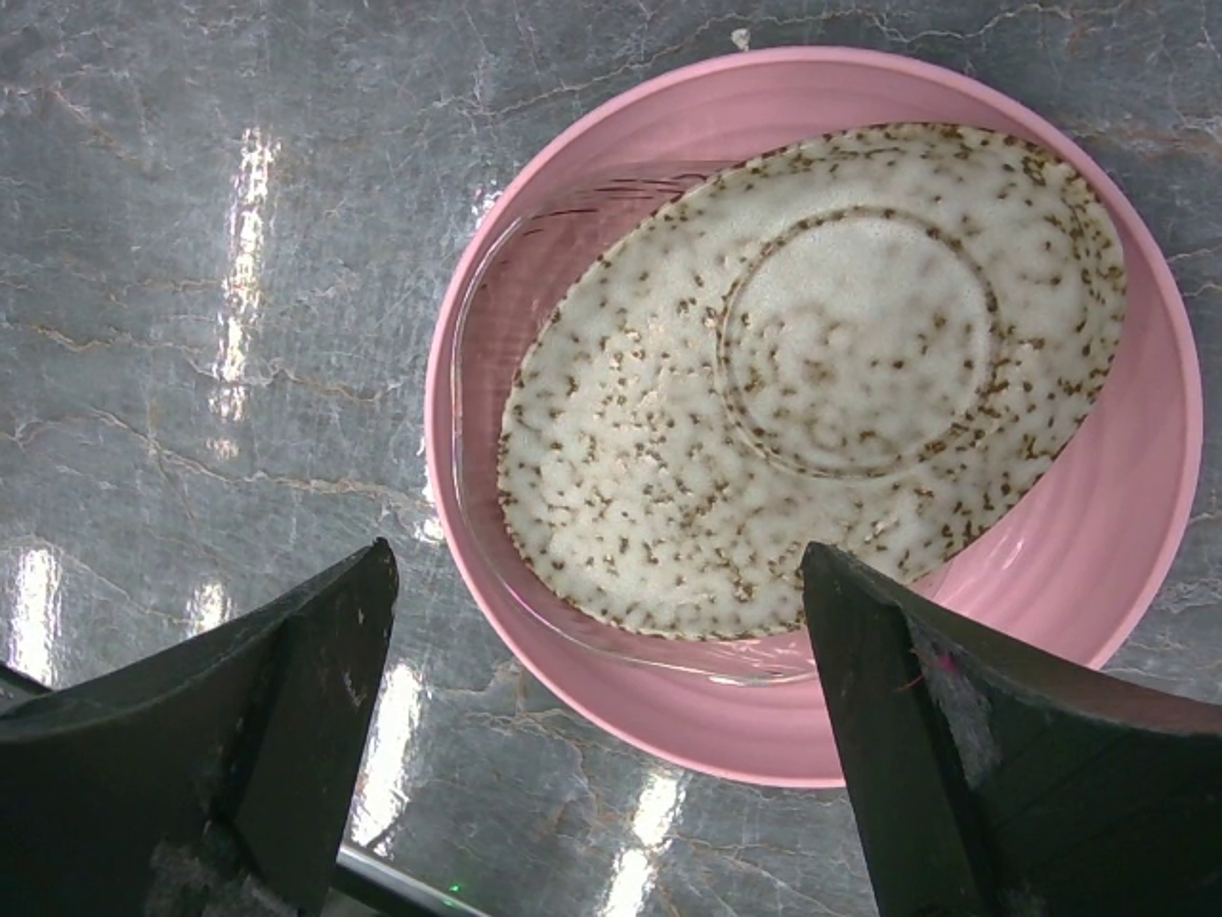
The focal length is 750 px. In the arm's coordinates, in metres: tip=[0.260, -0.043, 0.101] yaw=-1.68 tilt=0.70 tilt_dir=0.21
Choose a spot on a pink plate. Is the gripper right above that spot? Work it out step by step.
Pink plate: at (1072, 568)
Spot straight below the gripper: (662, 483)
Error right in the picture ≈ 0.111 m
Error up in the picture ≈ -0.020 m
Picture right, in the arm's axes = (cos(yaw), sin(yaw)) = (cos(-1.68), sin(-1.68)) = (-0.109, -0.994)
Picture up, in the arm's axes = (-sin(yaw), cos(yaw)) = (0.994, -0.109)
Move = error right × picture right + error up × picture up = 0.111 × (-0.109, -0.994) + (-0.020) × (0.994, -0.109) = (-0.032, -0.108) m
Goal = tip + move = (0.260, -0.043) + (-0.032, -0.108) = (0.228, -0.151) m
Length of the move = √((-0.032)² + (-0.108)²) = 0.113 m
Lined up (within 0.02 m)? 0.113 ≥ 0.02, so no
